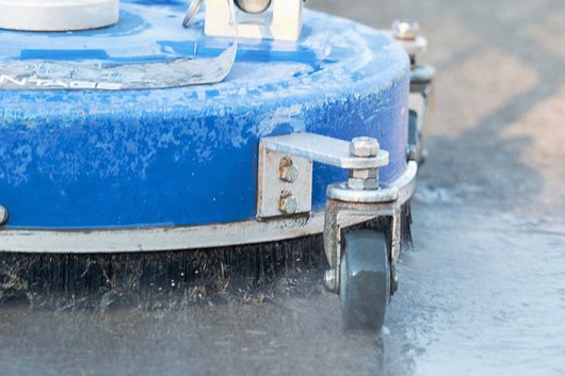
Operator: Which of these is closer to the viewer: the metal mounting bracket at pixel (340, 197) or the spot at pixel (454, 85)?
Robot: Pretty sure it's the metal mounting bracket at pixel (340, 197).
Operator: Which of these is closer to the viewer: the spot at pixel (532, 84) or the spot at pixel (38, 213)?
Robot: Pretty sure it's the spot at pixel (38, 213).
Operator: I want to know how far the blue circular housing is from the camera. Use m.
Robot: It's about 1.87 meters away.
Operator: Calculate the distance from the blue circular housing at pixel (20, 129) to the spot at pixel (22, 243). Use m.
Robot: Looks like 0.08 meters.
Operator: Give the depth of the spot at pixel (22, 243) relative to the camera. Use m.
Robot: Approximately 1.90 meters.
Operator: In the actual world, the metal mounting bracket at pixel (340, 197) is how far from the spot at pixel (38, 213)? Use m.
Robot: roughly 0.19 meters
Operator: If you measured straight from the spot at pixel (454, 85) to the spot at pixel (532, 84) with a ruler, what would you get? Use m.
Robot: Somewhere around 0.07 meters.
